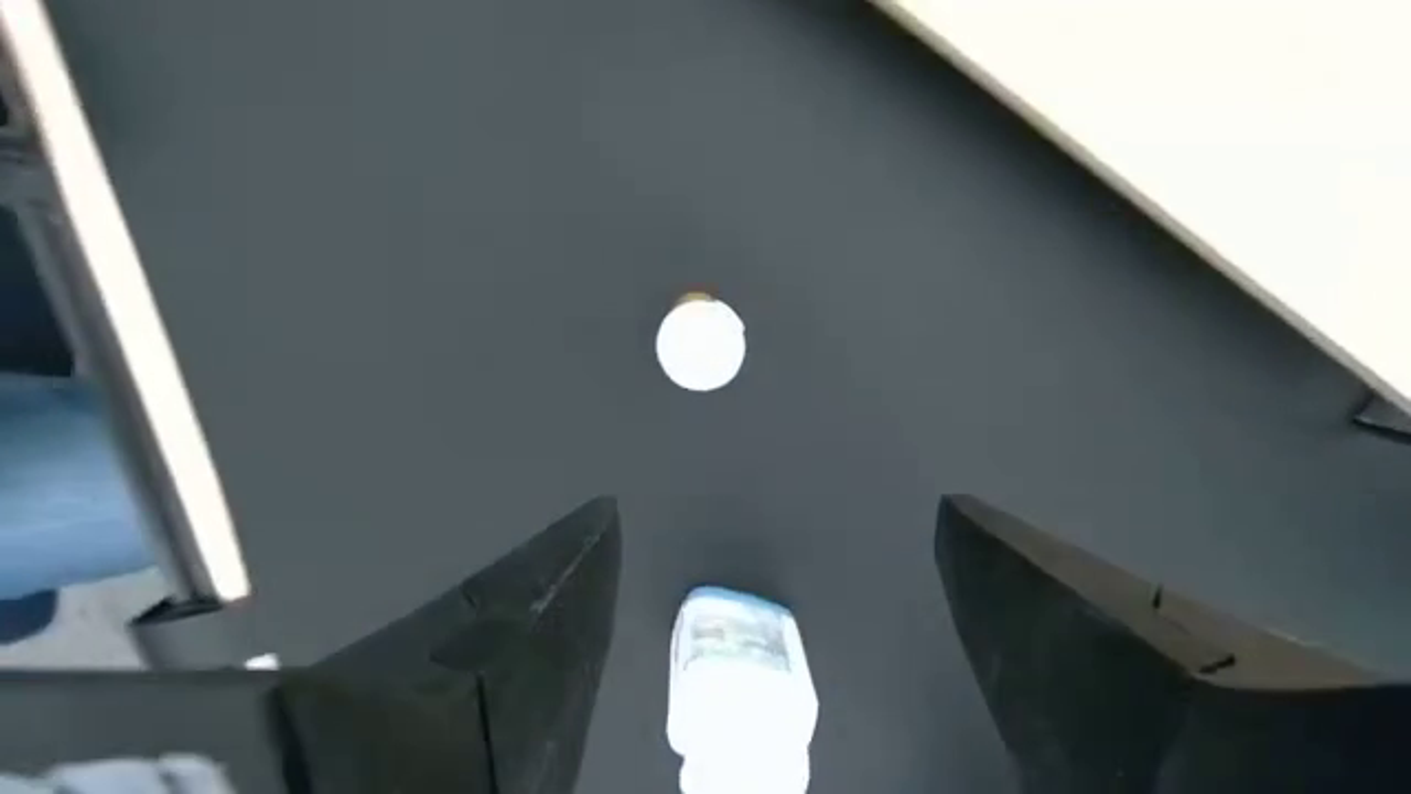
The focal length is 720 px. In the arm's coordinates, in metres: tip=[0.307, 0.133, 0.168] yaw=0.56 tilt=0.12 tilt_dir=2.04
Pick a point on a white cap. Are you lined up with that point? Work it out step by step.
White cap: at (702, 327)
Going straight down, the gripper lands at: (742, 372)
Offset right in the image: about -0.012 m
Offset up in the image: about 0.015 m
Image right, in the arm's axes = (cos(yaw), sin(yaw)) = (cos(0.56), sin(0.56)) = (0.847, 0.531)
Image up, in the arm's axes = (-sin(yaw), cos(yaw)) = (-0.531, 0.847)
Move = offset right * image right + offset up * image up = -0.012 * (0.847, 0.531) + 0.015 * (-0.531, 0.847) = (-0.018, 0.006) m
Goal = tip + move = (0.307, 0.133) + (-0.018, 0.006) = (0.289, 0.139) m
Distance to move = sqrt((-0.018)^2 + 0.006^2) = 0.019 m
Lined up (within 0.02 m)? 0.019 < 0.02, so yes
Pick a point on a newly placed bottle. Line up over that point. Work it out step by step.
Newly placed bottle: at (741, 706)
Going straight down, the gripper lands at: (742, 372)
Offset right in the image: about 0.002 m
Offset up in the image: about -0.116 m
Image right, in the arm's axes = (cos(yaw), sin(yaw)) = (cos(0.56), sin(0.56)) = (0.847, 0.531)
Image up, in the arm's axes = (-sin(yaw), cos(yaw)) = (-0.531, 0.847)
Move = offset right * image right + offset up * image up = 0.002 * (0.847, 0.531) + (-0.116) * (-0.531, 0.847) = (0.063, -0.097) m
Goal = tip + move = (0.307, 0.133) + (0.063, -0.097) = (0.370, 0.036) m
Distance to move = sqrt(0.063^2 + (-0.097)^2) = 0.116 m
Already lined up (within 0.02 m)? 0.116 >= 0.02, so no
